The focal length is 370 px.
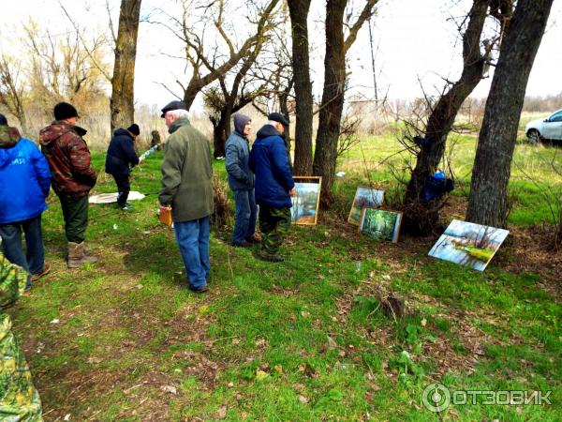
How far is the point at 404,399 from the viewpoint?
2.93 meters

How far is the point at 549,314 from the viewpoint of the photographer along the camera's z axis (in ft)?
13.6

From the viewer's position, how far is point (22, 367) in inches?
86.3

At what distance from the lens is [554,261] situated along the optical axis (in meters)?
5.33

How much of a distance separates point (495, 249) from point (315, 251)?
2.57m

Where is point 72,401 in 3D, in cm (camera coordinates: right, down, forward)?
(-159, 146, 280)

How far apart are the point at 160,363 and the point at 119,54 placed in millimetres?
8936

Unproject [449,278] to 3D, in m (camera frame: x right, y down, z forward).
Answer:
(2.27, 0.92, 4.95)

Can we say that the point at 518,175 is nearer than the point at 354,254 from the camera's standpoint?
No

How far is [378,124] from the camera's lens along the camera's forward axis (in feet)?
50.3

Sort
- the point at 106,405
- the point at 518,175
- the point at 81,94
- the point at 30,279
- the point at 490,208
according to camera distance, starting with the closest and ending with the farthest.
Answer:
the point at 106,405 → the point at 30,279 → the point at 490,208 → the point at 518,175 → the point at 81,94

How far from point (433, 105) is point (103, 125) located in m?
25.0

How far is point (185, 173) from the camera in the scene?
390 cm

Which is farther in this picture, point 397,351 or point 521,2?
point 521,2

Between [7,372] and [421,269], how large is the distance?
4.80 m

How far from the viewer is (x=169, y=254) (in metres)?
5.53

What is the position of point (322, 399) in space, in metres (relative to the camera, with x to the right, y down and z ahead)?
(0.33, 1.48, 2.88)

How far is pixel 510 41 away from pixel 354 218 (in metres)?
3.70

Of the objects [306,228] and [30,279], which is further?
[306,228]

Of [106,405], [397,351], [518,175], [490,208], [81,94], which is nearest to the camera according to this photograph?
[106,405]

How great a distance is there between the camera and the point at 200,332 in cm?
370

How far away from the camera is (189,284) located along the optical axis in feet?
14.7

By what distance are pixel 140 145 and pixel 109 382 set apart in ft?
67.5
